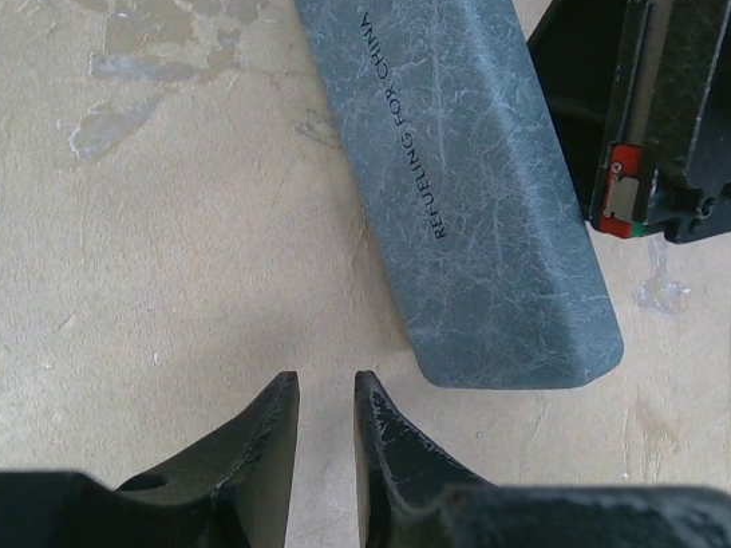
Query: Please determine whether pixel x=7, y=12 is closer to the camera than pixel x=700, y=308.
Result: Yes
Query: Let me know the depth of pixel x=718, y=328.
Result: Around 26.2 cm
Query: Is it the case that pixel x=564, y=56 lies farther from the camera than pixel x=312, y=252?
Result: No
